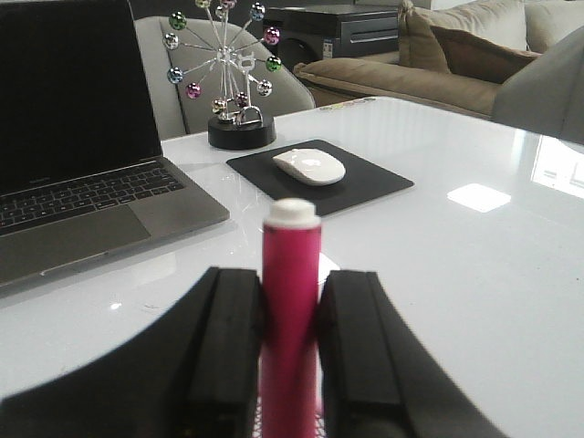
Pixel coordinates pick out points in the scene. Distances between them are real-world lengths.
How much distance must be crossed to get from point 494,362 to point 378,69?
140.0 cm

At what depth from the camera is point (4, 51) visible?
522 millimetres

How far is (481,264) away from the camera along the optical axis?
1.325ft

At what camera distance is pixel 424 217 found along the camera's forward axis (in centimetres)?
48.0

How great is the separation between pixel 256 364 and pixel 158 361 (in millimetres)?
24

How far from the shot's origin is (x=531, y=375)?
29.3 centimetres

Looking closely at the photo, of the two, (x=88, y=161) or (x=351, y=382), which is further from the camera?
(x=88, y=161)

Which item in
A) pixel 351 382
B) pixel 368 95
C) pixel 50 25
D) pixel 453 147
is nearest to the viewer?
pixel 351 382

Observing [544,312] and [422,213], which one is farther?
[422,213]

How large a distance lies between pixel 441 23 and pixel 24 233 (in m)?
1.69

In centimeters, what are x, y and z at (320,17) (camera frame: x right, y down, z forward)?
(12.5, -81.1, 201.6)

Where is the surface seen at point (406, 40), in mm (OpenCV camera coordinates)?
(447, -622, 1770)

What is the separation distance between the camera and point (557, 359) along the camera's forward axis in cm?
30.5

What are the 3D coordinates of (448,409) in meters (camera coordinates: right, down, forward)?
(0.024, 0.032, 0.070)

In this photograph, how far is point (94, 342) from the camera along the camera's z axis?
0.33m

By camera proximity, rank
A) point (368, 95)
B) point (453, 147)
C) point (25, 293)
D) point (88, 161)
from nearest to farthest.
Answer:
point (25, 293) < point (88, 161) < point (453, 147) < point (368, 95)

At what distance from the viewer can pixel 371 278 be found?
0.360ft

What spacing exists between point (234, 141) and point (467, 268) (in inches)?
16.03

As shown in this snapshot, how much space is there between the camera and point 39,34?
538 millimetres

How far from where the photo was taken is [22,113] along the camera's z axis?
1.788 ft

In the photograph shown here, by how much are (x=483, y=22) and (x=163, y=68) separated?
1.53 meters

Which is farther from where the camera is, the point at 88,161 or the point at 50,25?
the point at 88,161

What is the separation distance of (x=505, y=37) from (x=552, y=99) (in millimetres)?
1348
